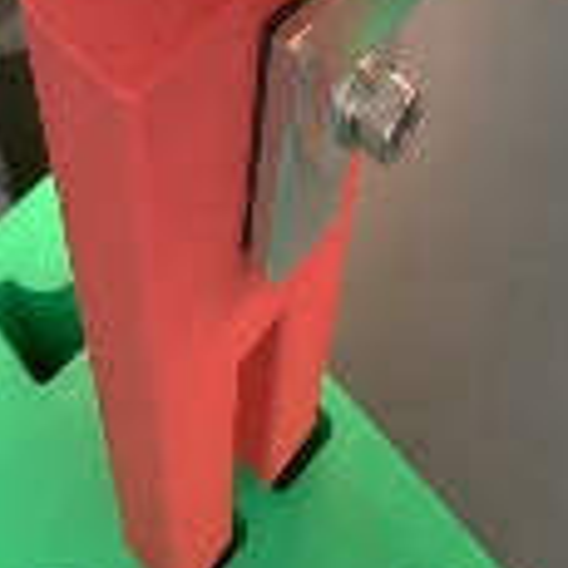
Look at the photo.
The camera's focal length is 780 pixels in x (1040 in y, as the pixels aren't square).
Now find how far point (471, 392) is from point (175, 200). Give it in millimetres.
227 mm.
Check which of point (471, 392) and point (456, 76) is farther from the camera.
Point (456, 76).
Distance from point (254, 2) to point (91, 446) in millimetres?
165 mm.
